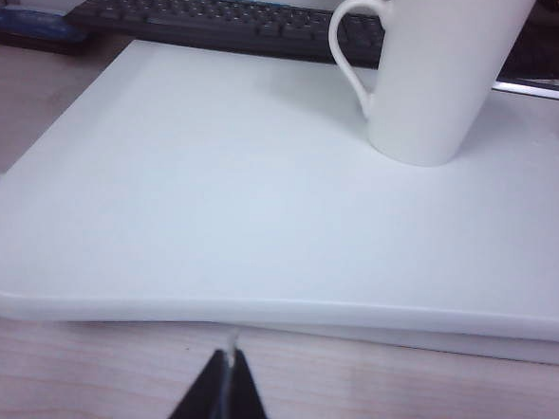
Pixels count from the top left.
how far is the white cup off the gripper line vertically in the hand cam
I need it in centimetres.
Up by 1.9 centimeters
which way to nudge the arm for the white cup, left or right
Right
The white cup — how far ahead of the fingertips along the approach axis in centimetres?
20.9 centimeters
